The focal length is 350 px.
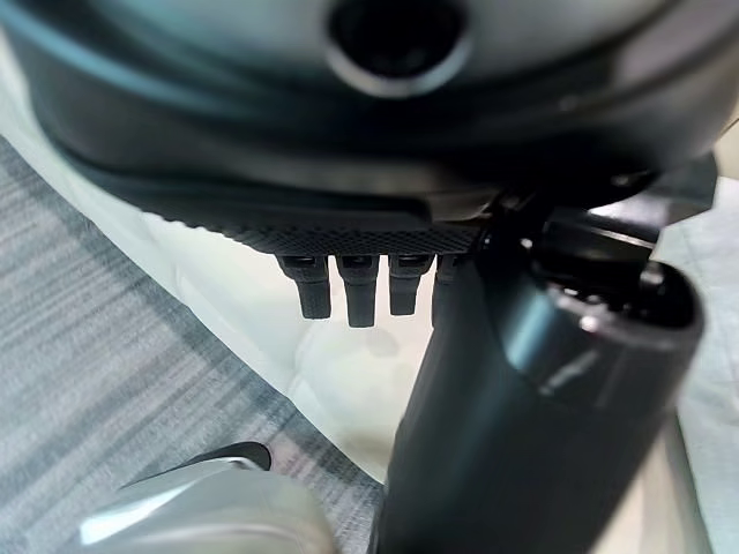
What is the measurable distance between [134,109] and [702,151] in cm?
9.3

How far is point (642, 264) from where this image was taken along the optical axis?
0.065m

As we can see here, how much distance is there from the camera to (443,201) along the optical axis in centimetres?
6.6

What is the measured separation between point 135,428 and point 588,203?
705 mm

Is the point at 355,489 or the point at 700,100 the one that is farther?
the point at 355,489

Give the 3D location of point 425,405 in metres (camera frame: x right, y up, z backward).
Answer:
(0.009, -0.028, -0.085)

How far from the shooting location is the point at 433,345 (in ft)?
0.282

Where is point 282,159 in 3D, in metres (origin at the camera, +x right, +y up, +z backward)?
(-0.018, 0.022, -0.059)

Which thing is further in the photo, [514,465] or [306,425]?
[306,425]

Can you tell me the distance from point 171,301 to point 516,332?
27.72 inches

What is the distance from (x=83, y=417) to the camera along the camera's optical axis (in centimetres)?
54.6

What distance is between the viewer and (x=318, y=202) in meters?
0.066

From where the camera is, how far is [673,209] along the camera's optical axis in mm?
64

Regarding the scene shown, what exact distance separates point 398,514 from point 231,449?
591 mm

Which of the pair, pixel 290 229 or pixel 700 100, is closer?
pixel 700 100

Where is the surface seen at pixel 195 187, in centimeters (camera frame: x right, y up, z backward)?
(-3.5, 1.9, -6.4)

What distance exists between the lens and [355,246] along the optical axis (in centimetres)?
9.0

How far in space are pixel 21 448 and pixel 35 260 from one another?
0.307 metres

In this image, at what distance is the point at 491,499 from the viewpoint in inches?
2.94

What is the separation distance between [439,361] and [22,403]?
29.29 inches

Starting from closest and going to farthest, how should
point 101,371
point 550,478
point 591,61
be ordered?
point 591,61
point 550,478
point 101,371

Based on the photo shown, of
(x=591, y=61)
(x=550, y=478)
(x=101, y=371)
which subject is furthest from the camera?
(x=101, y=371)

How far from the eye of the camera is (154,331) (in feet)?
2.009
